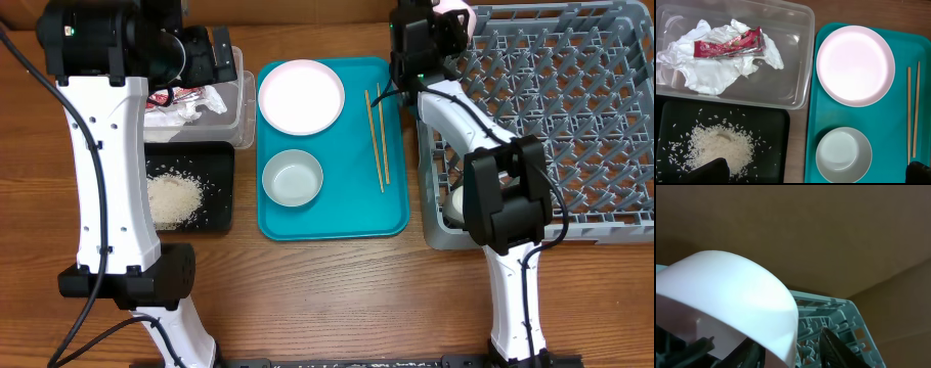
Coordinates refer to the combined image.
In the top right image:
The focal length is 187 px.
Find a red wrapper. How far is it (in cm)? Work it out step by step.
Pixel: (728, 46)
Edges: (693, 56), (763, 40)
Apparent size = √((763 − 693)² + (56 − 40)²) = 72 px
Real size ≈ 13.3 cm
Depth = focal length × real size ÷ apparent size = 187 × 13.3 ÷ 72 = 34.5 cm
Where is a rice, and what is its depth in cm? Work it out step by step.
Pixel: (720, 148)
Edges: (691, 144), (752, 154)
Apparent size = √((752 − 691)² + (154 − 144)²) = 62 px
Real size ≈ 12.6 cm
Depth = focal length × real size ÷ apparent size = 187 × 12.6 ÷ 62 = 38.0 cm
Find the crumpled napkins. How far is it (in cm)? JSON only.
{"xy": [709, 74], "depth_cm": 37.4}
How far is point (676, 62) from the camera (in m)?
0.357
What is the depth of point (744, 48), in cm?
36.0
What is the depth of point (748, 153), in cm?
39.8
